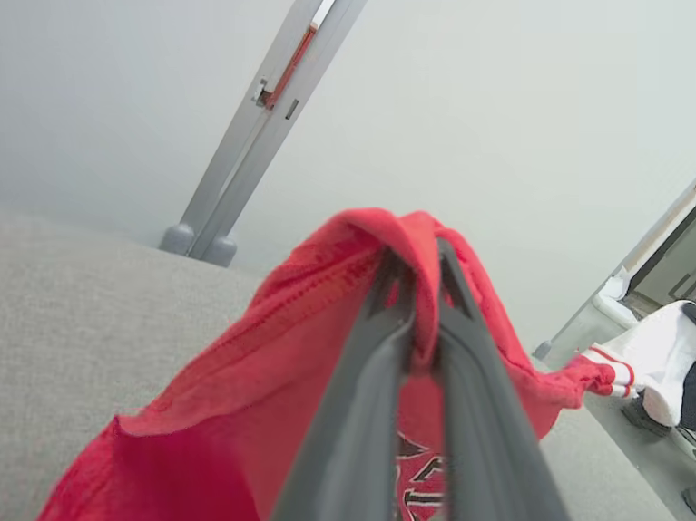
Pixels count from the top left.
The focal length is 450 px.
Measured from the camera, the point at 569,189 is 0.892 metres away.
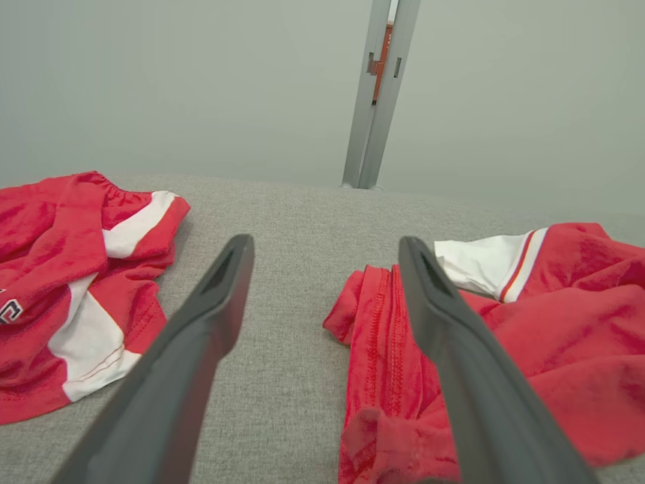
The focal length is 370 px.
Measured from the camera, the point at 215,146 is 0.708 metres away.
